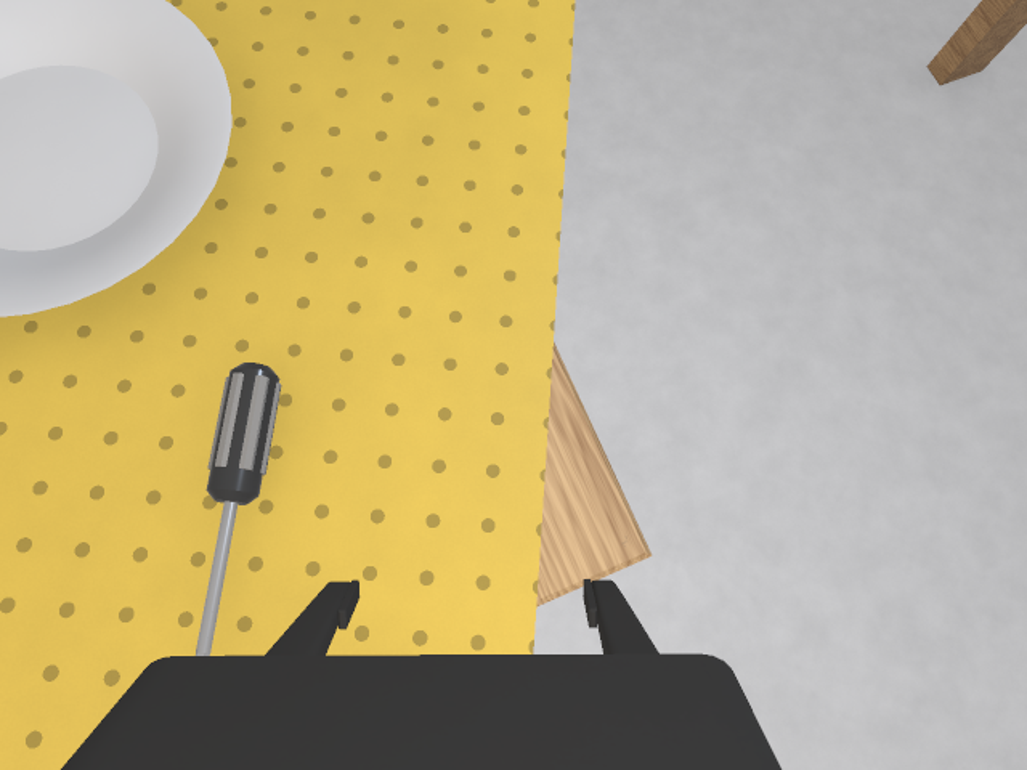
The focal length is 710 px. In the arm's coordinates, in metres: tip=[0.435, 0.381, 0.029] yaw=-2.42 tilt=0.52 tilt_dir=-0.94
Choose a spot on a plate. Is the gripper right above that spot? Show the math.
Plate: pixel (100, 141)
Where the gripper would land: (472, 593)
Offset right in the image ≈ -0.144 m
Offset up in the image ≈ 0.167 m
Image right, in the arm's axes = (cos(yaw), sin(yaw)) = (cos(-2.42), sin(-2.42)) = (-0.751, -0.661)
Image up, in the arm's axes = (-sin(yaw), cos(yaw)) = (0.661, -0.751)
Move = offset right × image right + offset up × image up = -0.144 × (-0.751, -0.661) + 0.167 × (0.661, -0.751) = (0.219, -0.030) m
Goal = tip + move = (0.435, 0.381) + (0.219, -0.030) = (0.654, 0.351) m
Distance to move = √(0.219² + (-0.030)²) = 0.221 m
Lined up (within 0.02 m)? 0.221 ≥ 0.02, so no
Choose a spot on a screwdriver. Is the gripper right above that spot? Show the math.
Screwdriver: pixel (238, 467)
Where the gripper would land: (472, 593)
Offset right in the image ≈ -0.074 m
Offset up in the image ≈ 0.038 m
Image right, in the arm's axes = (cos(yaw), sin(yaw)) = (cos(-2.42), sin(-2.42)) = (-0.751, -0.661)
Image up, in the arm's axes = (-sin(yaw), cos(yaw)) = (0.661, -0.751)
Move = offset right × image right + offset up × image up = -0.074 × (-0.751, -0.661) + 0.038 × (0.661, -0.751) = (0.081, 0.020) m
Goal = tip + move = (0.435, 0.381) + (0.081, 0.020) = (0.516, 0.401) m
Distance to move = √(0.081² + 0.020²) = 0.083 m
Lined up (within 0.02 m)? 0.083 ≥ 0.02, so no
